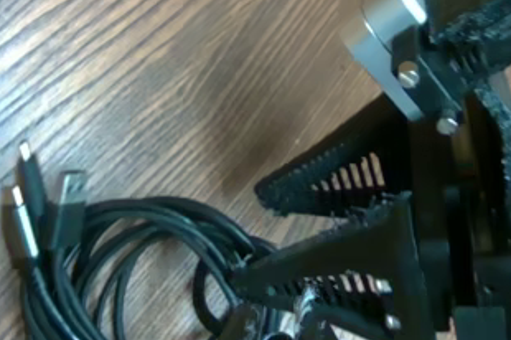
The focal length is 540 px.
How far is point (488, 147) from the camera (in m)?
0.171
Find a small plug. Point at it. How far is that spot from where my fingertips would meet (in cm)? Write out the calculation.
Where the fingertips would meet: at (284, 334), depth ≈ 9.5 cm
Small plug: at (63, 225), depth ≈ 22.2 cm
Ahead = object depth − fingertip depth = 22.2 − 9.5 = 12.7 cm
Right of the fingertips ≈ -9.3 cm
Down from the fingertips ≈ 0.0 cm
Total distance = √(ahead² + right² + down²) = √(12.7² + (-9.3)² + 0.0²) = 15.7 cm
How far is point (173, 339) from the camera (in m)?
0.260
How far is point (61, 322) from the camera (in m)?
0.222
